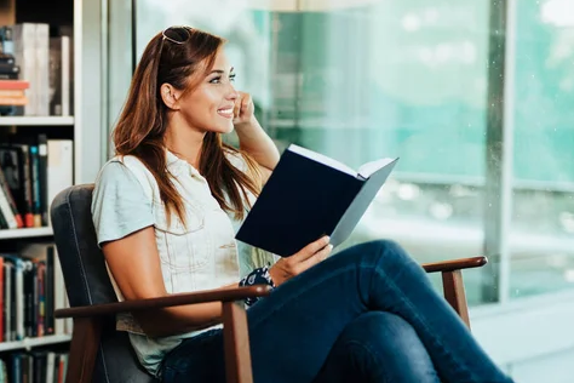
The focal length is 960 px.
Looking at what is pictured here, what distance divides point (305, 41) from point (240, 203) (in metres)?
0.65

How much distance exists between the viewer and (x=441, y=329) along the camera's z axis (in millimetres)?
1675

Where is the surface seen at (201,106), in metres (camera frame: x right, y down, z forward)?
(-0.18, -0.18, 2.01)

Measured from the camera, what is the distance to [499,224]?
8.78 ft

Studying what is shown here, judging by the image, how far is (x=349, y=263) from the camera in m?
1.73

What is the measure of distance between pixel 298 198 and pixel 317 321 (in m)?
0.23

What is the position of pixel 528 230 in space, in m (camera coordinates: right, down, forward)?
(0.67, 0.11, 2.66)

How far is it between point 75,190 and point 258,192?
0.42 meters

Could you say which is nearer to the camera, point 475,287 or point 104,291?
point 104,291

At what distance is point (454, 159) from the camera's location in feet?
8.61

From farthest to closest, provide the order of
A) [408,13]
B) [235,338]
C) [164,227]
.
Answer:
[408,13] → [164,227] → [235,338]

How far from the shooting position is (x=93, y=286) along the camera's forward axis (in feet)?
6.39

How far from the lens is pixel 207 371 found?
179 cm

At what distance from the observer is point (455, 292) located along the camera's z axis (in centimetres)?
204

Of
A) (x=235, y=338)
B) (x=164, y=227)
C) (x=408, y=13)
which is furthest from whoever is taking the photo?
(x=408, y=13)

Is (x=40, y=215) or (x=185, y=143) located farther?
(x=40, y=215)

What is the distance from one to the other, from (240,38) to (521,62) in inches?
30.7

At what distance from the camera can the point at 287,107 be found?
8.62 feet

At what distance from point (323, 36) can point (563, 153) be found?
0.72 metres

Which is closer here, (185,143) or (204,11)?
(185,143)

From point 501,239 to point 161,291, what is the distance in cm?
120

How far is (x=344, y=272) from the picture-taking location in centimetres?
172

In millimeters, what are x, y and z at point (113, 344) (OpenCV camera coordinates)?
(-352, 310, 1935)
